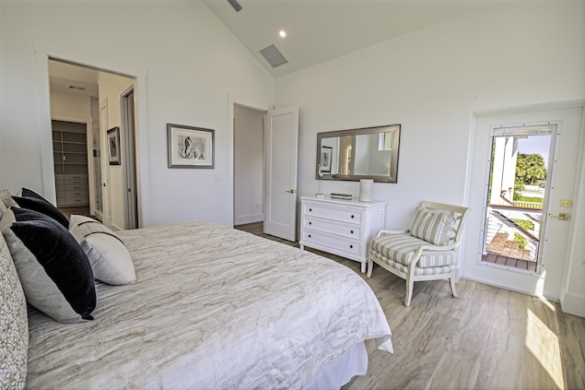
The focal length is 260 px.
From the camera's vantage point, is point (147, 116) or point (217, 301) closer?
point (217, 301)

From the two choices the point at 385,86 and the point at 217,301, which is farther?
the point at 385,86

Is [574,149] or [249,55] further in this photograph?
[249,55]

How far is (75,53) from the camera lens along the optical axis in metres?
2.66

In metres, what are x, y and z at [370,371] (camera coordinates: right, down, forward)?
(0.49, 1.09, 1.60)

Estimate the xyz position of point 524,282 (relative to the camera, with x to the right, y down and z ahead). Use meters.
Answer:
(2.38, 0.89, 2.63)

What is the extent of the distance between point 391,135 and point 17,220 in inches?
135

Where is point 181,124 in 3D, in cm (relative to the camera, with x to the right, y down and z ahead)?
(-152, -96, 353)

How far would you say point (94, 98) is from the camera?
6.29 metres

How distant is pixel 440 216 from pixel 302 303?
7.07ft

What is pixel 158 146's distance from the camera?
3358 mm

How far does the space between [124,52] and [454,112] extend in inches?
151

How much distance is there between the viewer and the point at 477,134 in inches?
112

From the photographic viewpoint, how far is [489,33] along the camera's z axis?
2.59 meters

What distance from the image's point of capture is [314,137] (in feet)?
13.8

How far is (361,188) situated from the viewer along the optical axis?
11.0ft

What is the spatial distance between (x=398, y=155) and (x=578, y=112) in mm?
1578

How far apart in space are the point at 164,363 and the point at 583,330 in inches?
119

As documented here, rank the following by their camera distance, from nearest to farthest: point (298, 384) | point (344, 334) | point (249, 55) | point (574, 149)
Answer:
point (298, 384) < point (344, 334) < point (574, 149) < point (249, 55)

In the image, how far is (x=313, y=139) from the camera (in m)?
4.21

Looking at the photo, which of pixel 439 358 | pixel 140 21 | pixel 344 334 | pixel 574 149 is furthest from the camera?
pixel 140 21

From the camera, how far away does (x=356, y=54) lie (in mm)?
3599

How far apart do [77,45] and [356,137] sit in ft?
11.2
